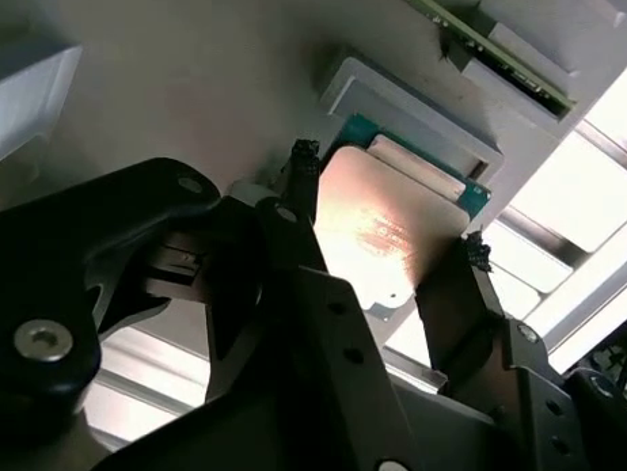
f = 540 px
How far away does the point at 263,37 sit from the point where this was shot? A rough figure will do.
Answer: 0.16 m
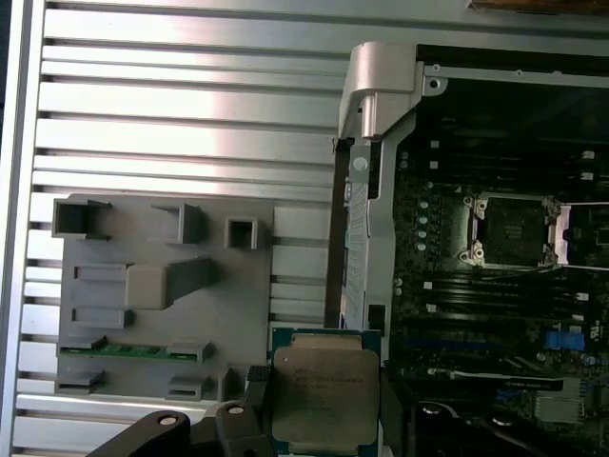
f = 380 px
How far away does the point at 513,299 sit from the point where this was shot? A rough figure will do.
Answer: 0.37 m
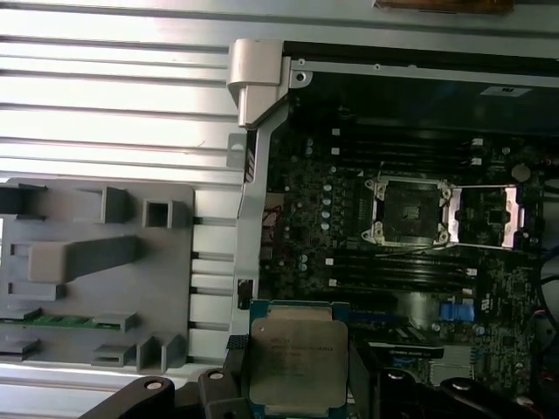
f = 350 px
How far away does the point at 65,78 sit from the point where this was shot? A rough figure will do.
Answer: 0.40 m
